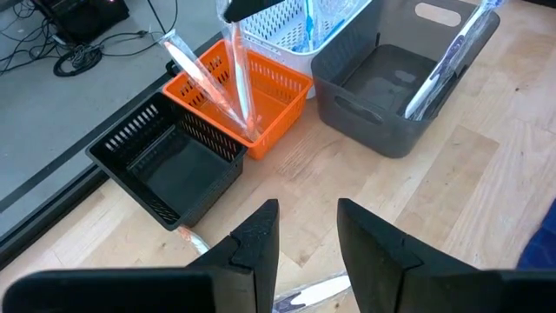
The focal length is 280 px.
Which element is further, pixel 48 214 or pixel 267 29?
pixel 267 29

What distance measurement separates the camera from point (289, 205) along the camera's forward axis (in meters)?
0.309

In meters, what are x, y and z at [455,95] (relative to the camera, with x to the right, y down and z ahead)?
(0.225, -0.082, 0.358)

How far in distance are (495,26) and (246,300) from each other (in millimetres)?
391

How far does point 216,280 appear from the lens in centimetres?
3.7

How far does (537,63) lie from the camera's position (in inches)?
14.51

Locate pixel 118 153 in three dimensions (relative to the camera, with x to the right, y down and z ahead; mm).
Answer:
(-196, -7, 339)

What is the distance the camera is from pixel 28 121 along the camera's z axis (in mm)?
1642

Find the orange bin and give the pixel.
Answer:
(274,111)

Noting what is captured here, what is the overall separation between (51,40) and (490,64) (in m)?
2.583

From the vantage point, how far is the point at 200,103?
0.387m

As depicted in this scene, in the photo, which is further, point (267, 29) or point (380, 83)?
point (267, 29)

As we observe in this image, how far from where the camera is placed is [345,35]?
328 millimetres

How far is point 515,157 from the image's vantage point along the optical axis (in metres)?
0.307

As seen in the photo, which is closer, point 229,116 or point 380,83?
point 229,116

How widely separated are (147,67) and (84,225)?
167.6 centimetres

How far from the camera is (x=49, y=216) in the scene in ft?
1.045

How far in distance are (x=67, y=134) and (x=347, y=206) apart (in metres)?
1.901
